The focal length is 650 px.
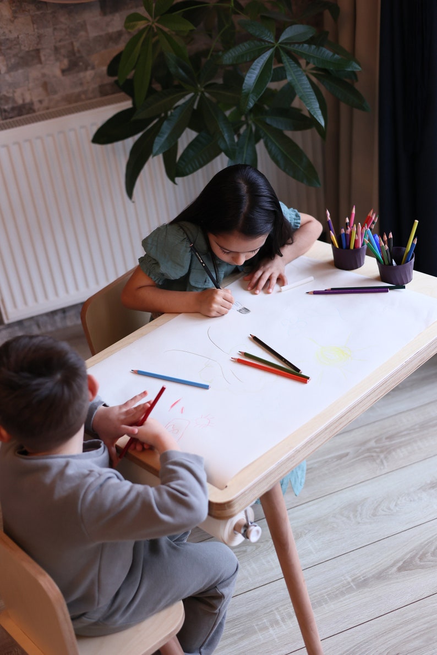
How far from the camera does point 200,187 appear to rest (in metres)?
2.72

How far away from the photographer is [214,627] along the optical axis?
4.27 ft

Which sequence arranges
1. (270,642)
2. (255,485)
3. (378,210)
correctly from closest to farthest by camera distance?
(255,485) → (270,642) → (378,210)

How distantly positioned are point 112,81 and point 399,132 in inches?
43.8

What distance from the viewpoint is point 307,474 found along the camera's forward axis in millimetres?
1935

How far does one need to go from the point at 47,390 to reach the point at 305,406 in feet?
1.46

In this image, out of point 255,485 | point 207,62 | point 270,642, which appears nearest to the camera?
point 255,485

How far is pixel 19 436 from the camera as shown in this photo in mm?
926

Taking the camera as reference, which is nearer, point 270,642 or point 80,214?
point 270,642

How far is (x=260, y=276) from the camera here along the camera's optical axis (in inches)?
59.2

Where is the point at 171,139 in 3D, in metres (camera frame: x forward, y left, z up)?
(2.11, 0.15, 0.61)

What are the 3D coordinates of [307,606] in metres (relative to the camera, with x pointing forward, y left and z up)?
(1.28, -0.18, -0.55)

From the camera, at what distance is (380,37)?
2197 mm

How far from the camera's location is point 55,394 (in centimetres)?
91

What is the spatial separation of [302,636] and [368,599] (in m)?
0.23

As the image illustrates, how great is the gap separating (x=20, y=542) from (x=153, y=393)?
1.13ft

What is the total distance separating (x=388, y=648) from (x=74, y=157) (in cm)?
193

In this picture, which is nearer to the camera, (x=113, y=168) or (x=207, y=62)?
(x=207, y=62)

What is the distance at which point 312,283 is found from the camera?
1487 mm

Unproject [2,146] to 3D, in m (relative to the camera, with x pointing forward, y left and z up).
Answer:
(2.33, 0.78, 0.65)

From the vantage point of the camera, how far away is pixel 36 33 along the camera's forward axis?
2.35 metres

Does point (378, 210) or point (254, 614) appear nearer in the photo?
point (254, 614)

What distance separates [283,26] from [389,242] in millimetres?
1468
